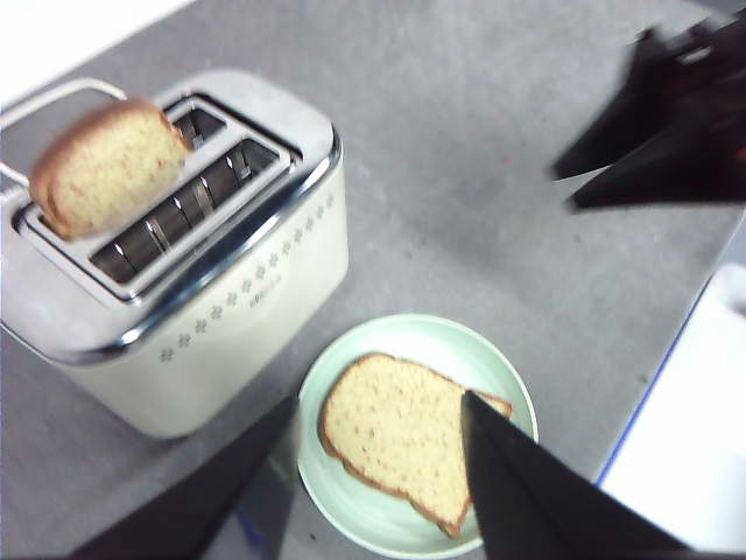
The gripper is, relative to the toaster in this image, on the right.
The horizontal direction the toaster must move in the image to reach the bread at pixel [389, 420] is right.
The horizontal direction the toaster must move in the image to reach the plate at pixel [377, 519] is right.
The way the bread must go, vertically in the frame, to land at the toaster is up.
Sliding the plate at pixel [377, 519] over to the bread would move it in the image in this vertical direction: up.
